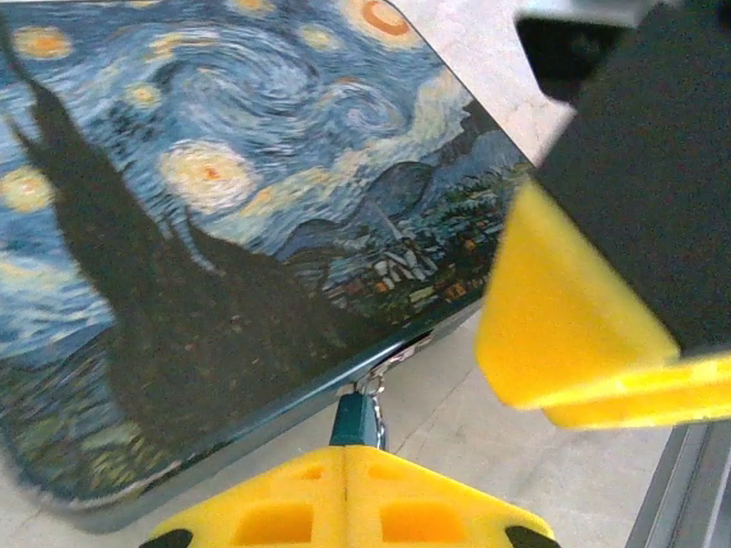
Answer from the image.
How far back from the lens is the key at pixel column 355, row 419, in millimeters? ~105 millimeters
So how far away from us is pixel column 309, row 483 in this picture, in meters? ~0.075 meters
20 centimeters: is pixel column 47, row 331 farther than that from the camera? no
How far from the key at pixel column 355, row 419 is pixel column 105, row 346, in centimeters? ~5.2 centimeters
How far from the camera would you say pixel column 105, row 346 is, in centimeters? ~9.2 centimeters
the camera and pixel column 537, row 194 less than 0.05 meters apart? no
